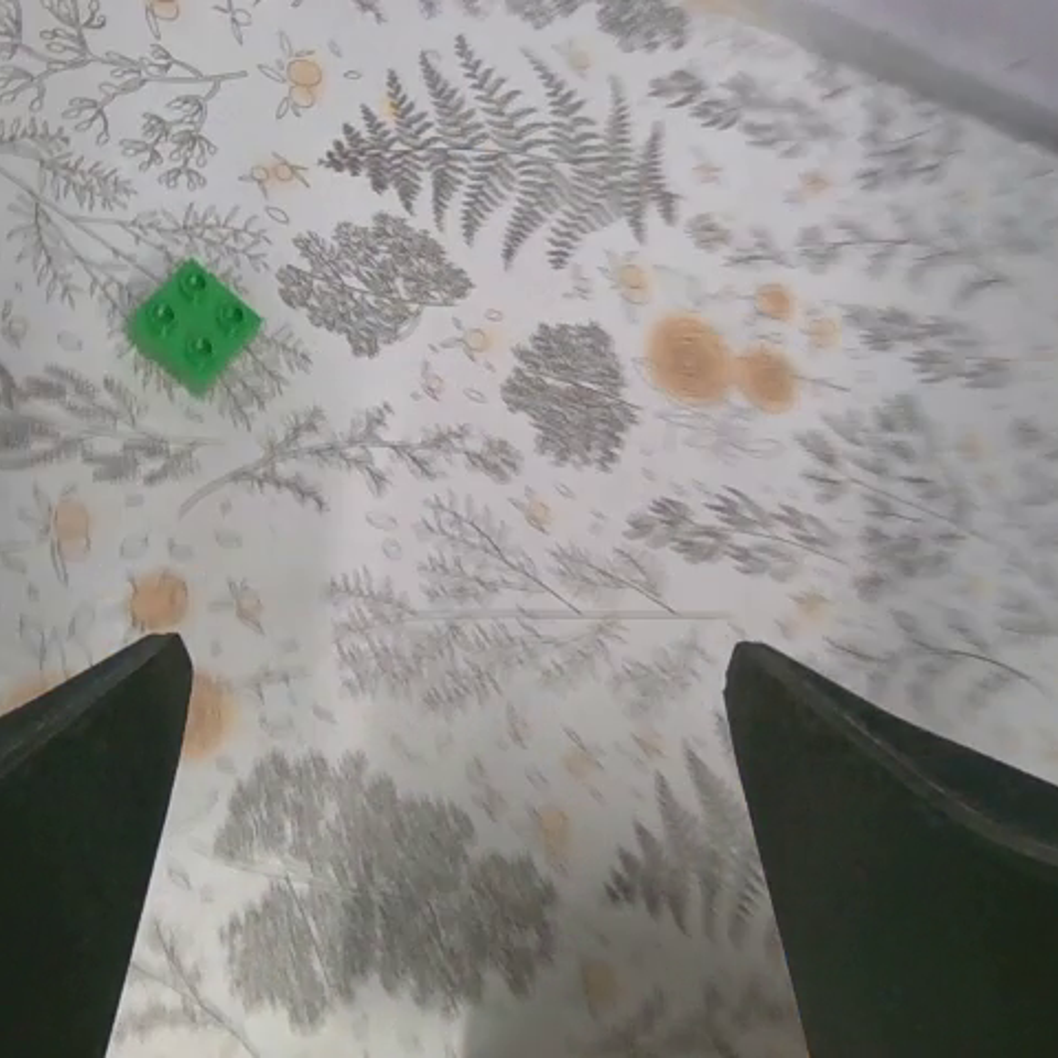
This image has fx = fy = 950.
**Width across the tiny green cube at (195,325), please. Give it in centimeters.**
3.2 cm

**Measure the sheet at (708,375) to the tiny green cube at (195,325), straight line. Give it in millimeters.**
217 mm

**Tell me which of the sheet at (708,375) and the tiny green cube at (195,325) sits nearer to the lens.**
The tiny green cube

